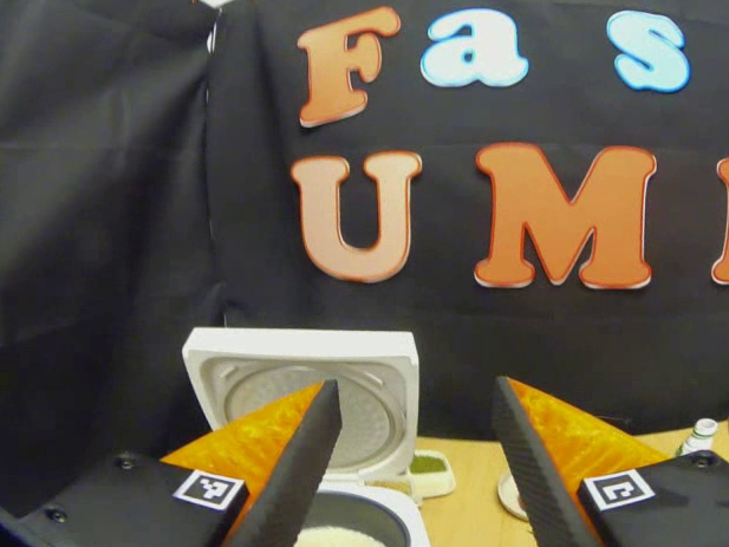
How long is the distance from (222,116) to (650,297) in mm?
1209

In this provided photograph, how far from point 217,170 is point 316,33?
1.700 feet

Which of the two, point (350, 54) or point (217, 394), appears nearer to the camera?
point (217, 394)

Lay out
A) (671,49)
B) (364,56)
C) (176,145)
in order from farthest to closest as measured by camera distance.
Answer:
(176,145) → (364,56) → (671,49)

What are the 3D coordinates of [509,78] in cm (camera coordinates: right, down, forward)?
(28.7, -44.9, 63.1)

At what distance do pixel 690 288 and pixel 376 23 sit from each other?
99.9 cm

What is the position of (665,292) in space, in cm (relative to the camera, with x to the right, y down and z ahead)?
(58.4, 6.0, 57.0)

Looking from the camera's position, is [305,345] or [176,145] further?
[176,145]

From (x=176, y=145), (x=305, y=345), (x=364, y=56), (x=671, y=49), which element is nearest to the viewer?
(x=305, y=345)

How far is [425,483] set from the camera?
595 mm

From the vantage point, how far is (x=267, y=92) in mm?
926

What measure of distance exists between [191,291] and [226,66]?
76.2 cm

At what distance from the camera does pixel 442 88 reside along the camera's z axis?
698 millimetres

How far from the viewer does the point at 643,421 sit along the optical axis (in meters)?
0.619

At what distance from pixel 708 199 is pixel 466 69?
0.601m

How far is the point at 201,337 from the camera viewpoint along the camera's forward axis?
1.179 feet

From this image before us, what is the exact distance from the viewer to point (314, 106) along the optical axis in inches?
33.23

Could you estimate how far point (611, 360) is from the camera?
63.7cm

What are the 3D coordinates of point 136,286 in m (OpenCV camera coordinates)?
(-0.551, 0.049, 0.793)

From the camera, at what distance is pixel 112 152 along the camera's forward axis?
0.689 m

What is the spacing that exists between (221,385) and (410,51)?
0.823 metres

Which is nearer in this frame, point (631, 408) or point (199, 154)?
point (631, 408)

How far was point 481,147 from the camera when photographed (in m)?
0.684
